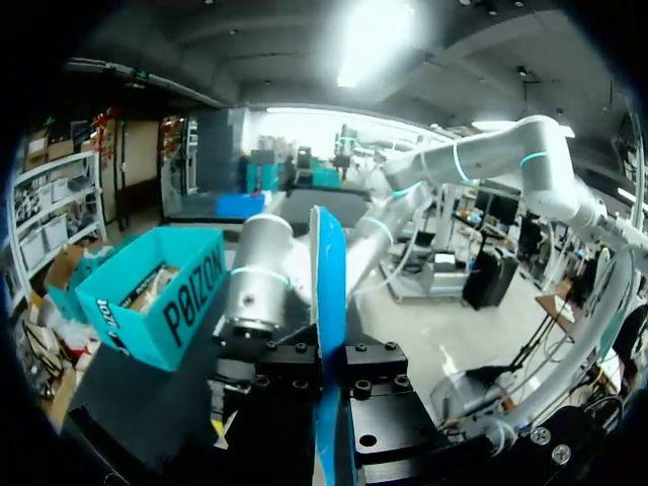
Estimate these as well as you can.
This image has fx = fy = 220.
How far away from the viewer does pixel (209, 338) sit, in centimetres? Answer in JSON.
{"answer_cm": 39.7}
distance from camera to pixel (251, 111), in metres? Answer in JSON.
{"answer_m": 3.985}
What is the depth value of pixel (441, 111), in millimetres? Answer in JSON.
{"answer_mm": 3739}
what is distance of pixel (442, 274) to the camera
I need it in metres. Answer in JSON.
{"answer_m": 1.693}
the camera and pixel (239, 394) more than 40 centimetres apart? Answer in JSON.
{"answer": false}
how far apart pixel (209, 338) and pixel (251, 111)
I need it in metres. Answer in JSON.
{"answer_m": 5.161}
